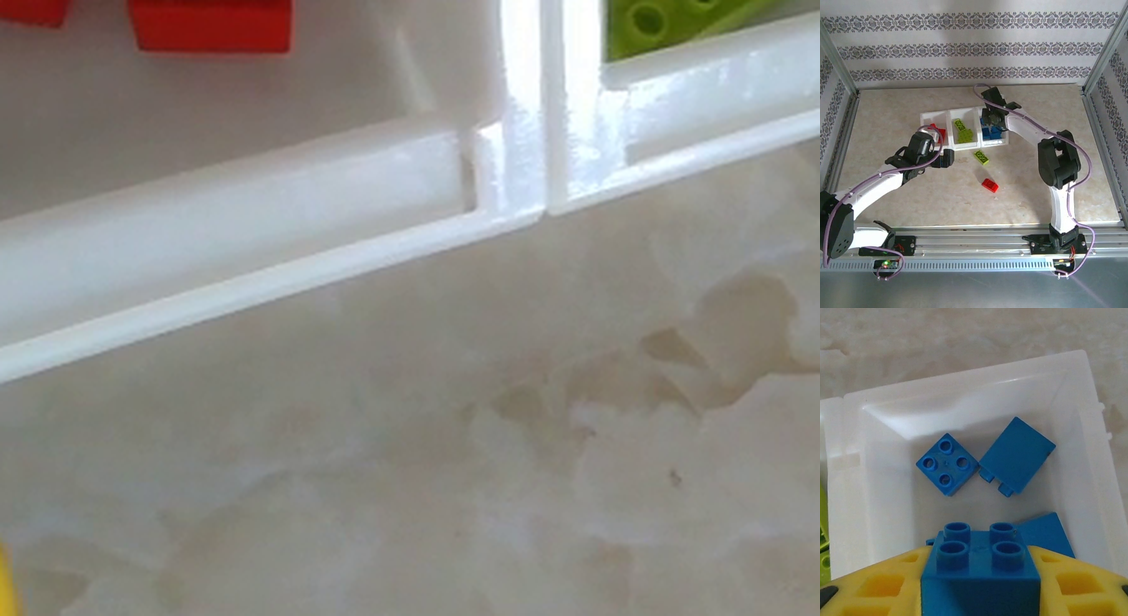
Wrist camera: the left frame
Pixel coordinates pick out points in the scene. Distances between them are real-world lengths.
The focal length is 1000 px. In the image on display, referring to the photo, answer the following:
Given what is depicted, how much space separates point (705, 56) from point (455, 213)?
5.7 cm

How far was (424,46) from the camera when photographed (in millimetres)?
198

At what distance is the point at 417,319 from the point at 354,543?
4.7 centimetres

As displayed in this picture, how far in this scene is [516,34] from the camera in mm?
158

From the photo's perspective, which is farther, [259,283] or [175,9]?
[175,9]

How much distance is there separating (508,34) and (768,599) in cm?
13.4

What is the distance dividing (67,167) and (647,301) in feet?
0.418

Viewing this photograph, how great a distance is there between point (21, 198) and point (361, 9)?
0.083 metres

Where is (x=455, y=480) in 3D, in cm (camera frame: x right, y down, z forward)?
(1.0, 3.5, 20.8)

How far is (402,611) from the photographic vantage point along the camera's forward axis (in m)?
0.201

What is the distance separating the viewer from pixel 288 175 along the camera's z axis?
0.558ft

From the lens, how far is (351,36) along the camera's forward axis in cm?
22.1

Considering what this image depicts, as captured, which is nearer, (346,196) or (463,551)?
(346,196)

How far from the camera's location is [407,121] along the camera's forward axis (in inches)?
6.92

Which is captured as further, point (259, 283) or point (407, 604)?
point (407, 604)

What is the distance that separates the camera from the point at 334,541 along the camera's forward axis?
203 millimetres

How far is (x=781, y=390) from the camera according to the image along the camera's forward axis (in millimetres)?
221

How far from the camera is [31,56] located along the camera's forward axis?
21.2 centimetres

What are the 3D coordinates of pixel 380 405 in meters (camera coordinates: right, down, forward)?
(-0.006, 0.020, 0.209)

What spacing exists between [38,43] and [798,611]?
7.95 inches

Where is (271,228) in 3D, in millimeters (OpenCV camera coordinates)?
(-23, -14, 171)
